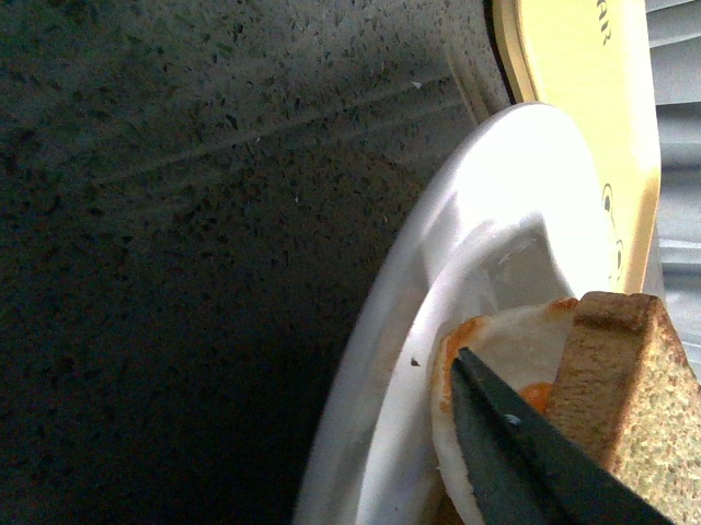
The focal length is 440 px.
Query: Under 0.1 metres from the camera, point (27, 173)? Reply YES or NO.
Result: YES
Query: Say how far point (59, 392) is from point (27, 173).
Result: 0.031 metres or so.
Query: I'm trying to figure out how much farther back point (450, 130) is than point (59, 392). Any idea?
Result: 0.078 metres more distance.
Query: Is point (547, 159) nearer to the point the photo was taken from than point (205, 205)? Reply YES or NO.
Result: NO
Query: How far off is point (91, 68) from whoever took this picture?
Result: Around 0.062 metres.
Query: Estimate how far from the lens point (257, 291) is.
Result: That's 0.088 metres.
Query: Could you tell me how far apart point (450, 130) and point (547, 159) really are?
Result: About 0.032 metres apart.
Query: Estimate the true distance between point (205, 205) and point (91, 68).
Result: Looks like 0.026 metres.
